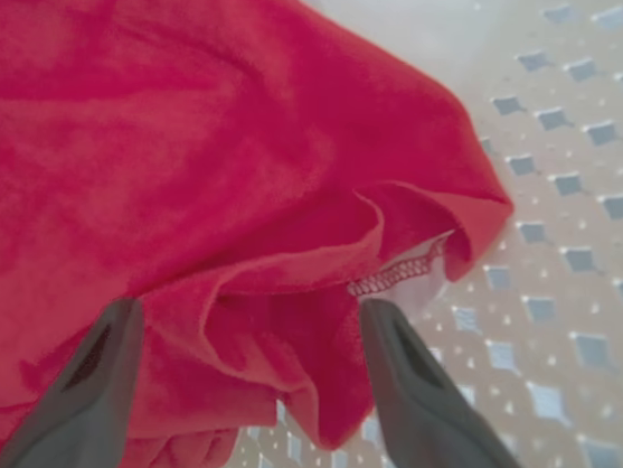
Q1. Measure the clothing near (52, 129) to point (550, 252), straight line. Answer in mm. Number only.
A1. 102

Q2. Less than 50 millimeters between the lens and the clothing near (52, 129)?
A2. no

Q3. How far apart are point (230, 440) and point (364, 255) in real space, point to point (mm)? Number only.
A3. 66

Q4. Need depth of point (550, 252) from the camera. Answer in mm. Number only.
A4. 111

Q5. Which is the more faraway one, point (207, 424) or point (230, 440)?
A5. point (230, 440)

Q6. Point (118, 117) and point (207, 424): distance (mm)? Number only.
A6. 68

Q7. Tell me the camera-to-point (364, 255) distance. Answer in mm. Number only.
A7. 115

